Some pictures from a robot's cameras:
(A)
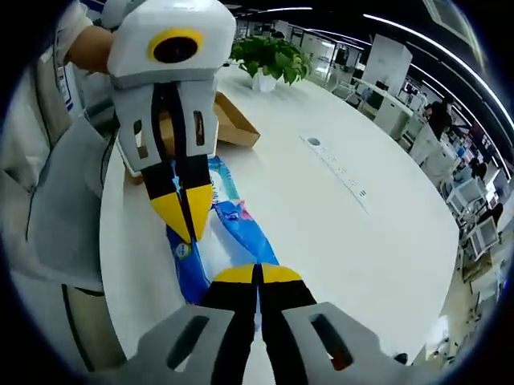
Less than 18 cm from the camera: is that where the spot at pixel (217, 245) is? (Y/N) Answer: Y.
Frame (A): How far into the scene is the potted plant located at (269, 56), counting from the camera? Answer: 54.5 cm.
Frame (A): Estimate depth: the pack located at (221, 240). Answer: 14.0 cm.
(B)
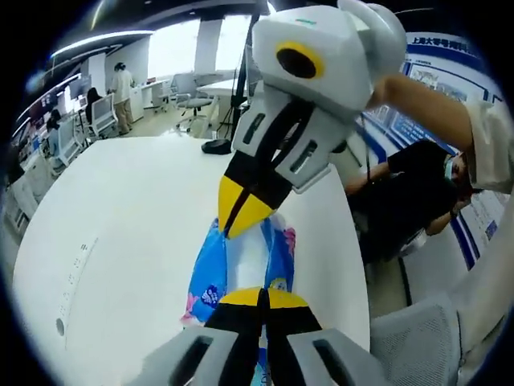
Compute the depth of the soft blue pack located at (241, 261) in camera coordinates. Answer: 27.0 cm.
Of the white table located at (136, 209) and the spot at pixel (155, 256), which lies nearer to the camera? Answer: The spot at pixel (155, 256).
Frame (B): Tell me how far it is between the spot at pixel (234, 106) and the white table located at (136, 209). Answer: 56.6 cm.
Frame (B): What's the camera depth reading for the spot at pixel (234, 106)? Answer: 62.0 cm.
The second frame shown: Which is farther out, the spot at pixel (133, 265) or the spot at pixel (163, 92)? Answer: The spot at pixel (163, 92).
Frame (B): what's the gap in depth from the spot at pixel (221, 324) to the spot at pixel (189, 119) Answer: 222.8 cm.
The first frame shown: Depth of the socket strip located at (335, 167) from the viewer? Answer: 41.8 cm.
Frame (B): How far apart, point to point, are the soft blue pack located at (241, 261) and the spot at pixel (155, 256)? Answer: 15.4 cm.
